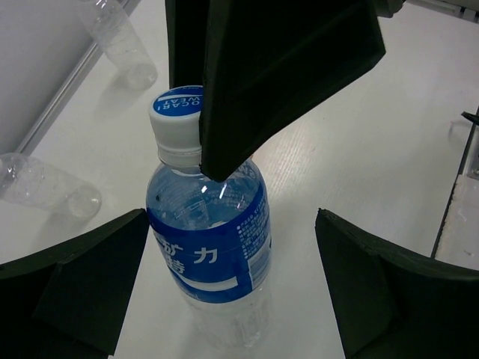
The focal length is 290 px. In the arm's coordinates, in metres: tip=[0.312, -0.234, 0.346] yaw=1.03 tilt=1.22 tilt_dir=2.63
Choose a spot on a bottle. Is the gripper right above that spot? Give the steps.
Bottle: pixel (210, 224)
Spot straight below the gripper: (229, 216)
Offset right in the image ~ -0.005 m
Offset up in the image ~ -0.009 m
Image right, in the arm's axes = (cos(yaw), sin(yaw)) = (cos(1.03), sin(1.03)) = (0.515, 0.857)
Image up, in the arm's axes = (-sin(yaw), cos(yaw)) = (-0.857, 0.515)
Move = offset right * image right + offset up * image up = -0.005 * (0.515, 0.857) + (-0.009) * (-0.857, 0.515) = (0.005, -0.009) m
Goal = tip + move = (0.312, -0.234) + (0.005, -0.009) = (0.317, -0.243) m
Distance to move = sqrt(0.005**2 + (-0.009)**2) = 0.010 m
Lined up (within 0.02 m)? 0.010 < 0.02, so yes
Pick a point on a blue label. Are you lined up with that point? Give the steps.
Blue label: pixel (218, 263)
Spot straight below the gripper: (229, 216)
Offset right in the image ~ -0.004 m
Offset up in the image ~ -0.024 m
Image right, in the arm's axes = (cos(yaw), sin(yaw)) = (cos(1.03), sin(1.03)) = (0.515, 0.857)
Image up, in the arm's axes = (-sin(yaw), cos(yaw)) = (-0.857, 0.515)
Move = offset right * image right + offset up * image up = -0.004 * (0.515, 0.857) + (-0.024) * (-0.857, 0.515) = (0.019, -0.016) m
Goal = tip + move = (0.312, -0.234) + (0.019, -0.016) = (0.331, -0.250) m
Distance to move = sqrt(0.019**2 + (-0.016)**2) = 0.025 m
Lined up (within 0.02 m)? 0.025 >= 0.02, so no
